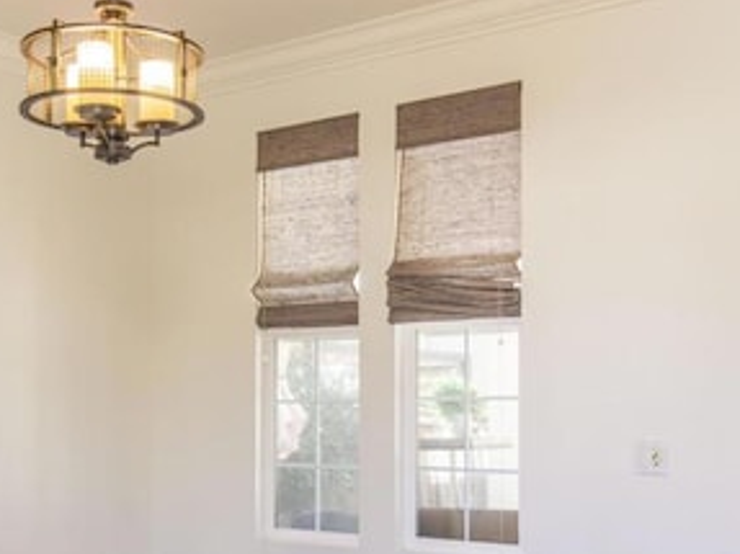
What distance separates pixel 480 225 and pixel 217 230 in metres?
1.43

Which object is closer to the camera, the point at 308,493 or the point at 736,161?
the point at 736,161

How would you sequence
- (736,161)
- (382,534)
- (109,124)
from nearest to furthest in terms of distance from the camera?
(109,124)
(736,161)
(382,534)

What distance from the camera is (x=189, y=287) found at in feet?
18.5

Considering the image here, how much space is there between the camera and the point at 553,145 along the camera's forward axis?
458 cm

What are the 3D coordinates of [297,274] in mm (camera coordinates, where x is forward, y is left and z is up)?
(5277, 324, 9)

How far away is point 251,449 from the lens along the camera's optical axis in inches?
211

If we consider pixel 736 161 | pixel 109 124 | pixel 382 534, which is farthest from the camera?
pixel 382 534

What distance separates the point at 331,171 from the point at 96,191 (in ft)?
3.82

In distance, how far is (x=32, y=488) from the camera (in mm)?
5143

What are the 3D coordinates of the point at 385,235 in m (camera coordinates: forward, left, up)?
(5.01, -0.06, 0.17)

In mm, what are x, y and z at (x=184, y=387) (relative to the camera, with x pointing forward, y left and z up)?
(5614, 892, -533)

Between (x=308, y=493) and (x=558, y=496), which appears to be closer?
(x=558, y=496)

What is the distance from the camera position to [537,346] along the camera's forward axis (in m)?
4.52

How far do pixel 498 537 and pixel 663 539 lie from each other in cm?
71

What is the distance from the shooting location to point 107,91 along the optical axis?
8.69ft

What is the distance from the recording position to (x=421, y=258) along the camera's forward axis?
4.87m

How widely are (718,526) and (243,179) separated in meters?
2.65

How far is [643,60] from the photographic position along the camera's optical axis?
14.5ft

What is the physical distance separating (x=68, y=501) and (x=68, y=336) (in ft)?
2.49

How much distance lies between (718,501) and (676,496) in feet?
0.48

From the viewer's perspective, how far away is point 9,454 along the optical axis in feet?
16.6

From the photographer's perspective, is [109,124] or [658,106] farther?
[658,106]
